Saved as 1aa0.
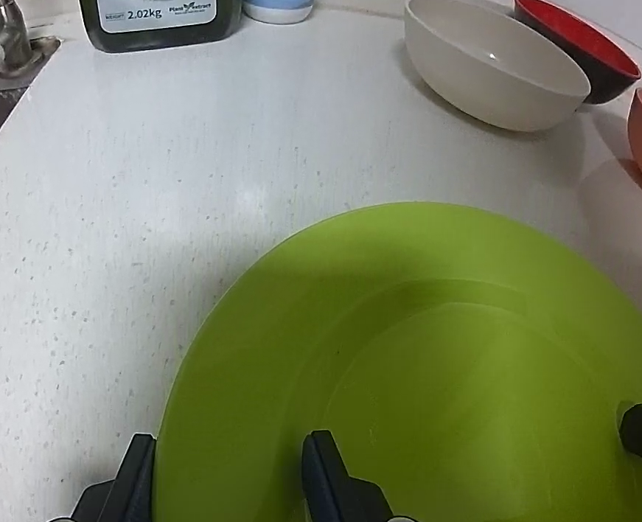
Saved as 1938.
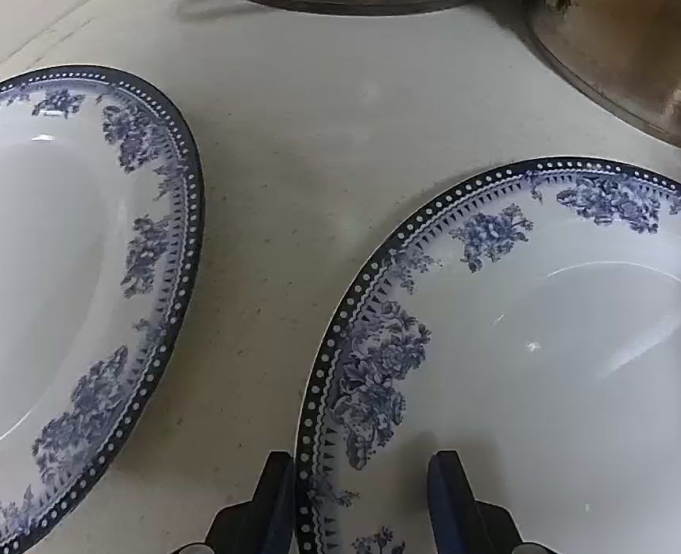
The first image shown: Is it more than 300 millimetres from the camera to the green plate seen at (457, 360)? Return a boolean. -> false
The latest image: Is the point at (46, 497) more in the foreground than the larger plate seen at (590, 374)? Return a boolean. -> true
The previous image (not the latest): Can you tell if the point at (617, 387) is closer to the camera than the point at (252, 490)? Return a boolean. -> false
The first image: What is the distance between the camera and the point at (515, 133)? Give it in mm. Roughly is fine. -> 275
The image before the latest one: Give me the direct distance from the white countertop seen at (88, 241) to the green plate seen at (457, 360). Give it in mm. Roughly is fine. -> 150
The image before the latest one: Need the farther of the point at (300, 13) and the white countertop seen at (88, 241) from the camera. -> point at (300, 13)
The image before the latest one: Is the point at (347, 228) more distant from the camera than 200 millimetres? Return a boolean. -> false
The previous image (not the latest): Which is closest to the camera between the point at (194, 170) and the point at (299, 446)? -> point at (299, 446)
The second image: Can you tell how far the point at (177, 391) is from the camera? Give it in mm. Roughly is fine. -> 133
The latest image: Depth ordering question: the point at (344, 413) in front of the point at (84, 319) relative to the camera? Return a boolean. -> true
